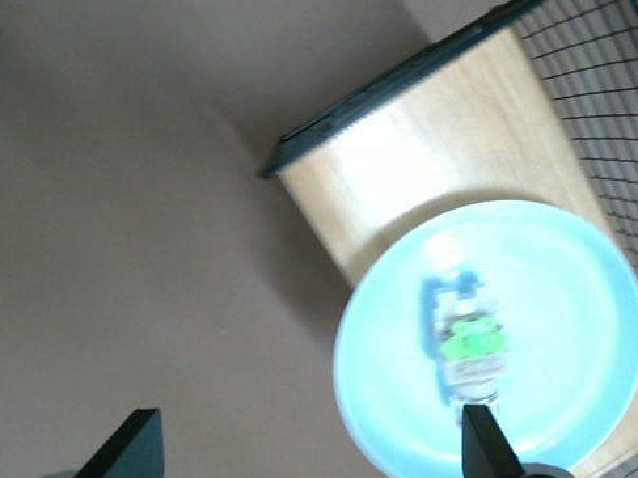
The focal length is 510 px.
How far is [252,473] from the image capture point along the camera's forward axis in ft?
1.643

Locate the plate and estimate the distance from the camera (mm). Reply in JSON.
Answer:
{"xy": [554, 312], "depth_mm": 302}

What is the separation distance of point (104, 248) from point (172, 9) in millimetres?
205

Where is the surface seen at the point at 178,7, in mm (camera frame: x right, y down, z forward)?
(-111, -184, 402)

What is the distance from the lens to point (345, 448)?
0.501 meters

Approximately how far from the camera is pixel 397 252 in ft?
0.893

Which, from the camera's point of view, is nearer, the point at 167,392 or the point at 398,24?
the point at 398,24

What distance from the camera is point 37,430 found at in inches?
18.85

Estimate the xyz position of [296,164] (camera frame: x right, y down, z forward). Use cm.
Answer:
(-1.2, -4.1, 27.5)

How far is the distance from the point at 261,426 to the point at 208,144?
26.7cm

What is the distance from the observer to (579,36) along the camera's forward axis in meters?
0.421

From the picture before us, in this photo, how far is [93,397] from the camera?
47.4 cm

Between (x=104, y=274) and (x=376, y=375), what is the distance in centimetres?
27.1

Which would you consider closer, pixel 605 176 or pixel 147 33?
pixel 147 33

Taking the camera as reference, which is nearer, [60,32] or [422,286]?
[422,286]

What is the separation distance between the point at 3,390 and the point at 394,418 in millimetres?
367

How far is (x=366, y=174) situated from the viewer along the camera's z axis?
279 mm

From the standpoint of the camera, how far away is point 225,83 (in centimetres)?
41.7
